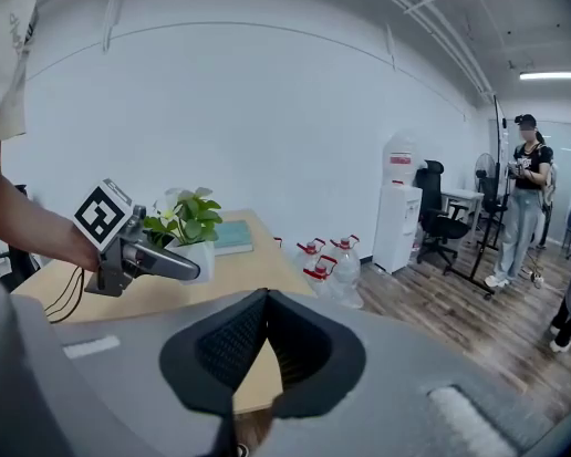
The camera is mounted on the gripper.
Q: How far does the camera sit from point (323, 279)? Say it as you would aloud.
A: eighty-six centimetres
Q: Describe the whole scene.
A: A wide-angle view shows a room with white walls and a wood-look floor, where a hand holds a gripper device with a black-and-white square marker beside a leafy plant in a white pot on a light wooden table. Behind the table are large clear water bottles with red handles, a white water dispenser and a black office chair. On the right, a person in a dark top and light blue jeans stands near a desk, and the black fingers of another gripper fill the foreground.
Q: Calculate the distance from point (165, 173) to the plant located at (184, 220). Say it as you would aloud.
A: ninety-two centimetres
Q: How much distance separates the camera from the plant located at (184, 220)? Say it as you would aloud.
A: twenty-one centimetres
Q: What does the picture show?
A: It shows a gripper's view of a room where someone holds another marked gripper next to a potted plant on a wooden table, with a water dispenser, an office chair and people in the background.
